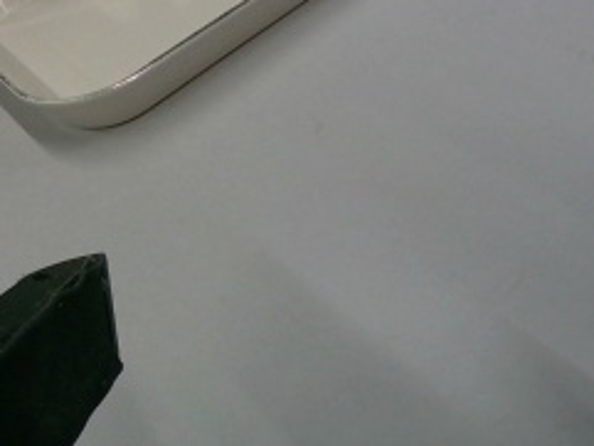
- Which is farther out, the spot at (462, 400) or the white rectangular tray at (210, 33)? Answer in a sentence.
- Measured from the camera, the farther of the spot at (462, 400) and the white rectangular tray at (210, 33) is the white rectangular tray at (210, 33).
- depth from camera for the spot at (299, 250)
(Unit: cm) No need to be exact. Answer in a sentence.
- From the lens, the spot at (299, 250) is about 14 centimeters away.
- Tell me the distance from the viewpoint to the spot at (543, 52). (Unit: cm) No need to be exact. Answer in a sentence.
- In this image, the depth of the spot at (543, 52) is roughly 17 centimeters.
- I need the actual distance from the white rectangular tray at (210, 33) to the spot at (299, 250), not the on-screen one. (Unit: cm) No need to be exact. Answer in a sentence.
- A string stretched from the white rectangular tray at (210, 33) to the spot at (299, 250) would measure 9 centimeters.
- Which is closer to where the photo was taken from, the spot at (378, 6) or the spot at (508, 434)? Answer in a sentence.
- Between the spot at (378, 6) and the spot at (508, 434), the one more in the foreground is the spot at (508, 434).
- Which of these two is further from the camera: the spot at (292, 227), the spot at (319, 442)? Answer in a sentence.
- Comparing the spot at (292, 227) with the spot at (319, 442), the object at greater depth is the spot at (292, 227).
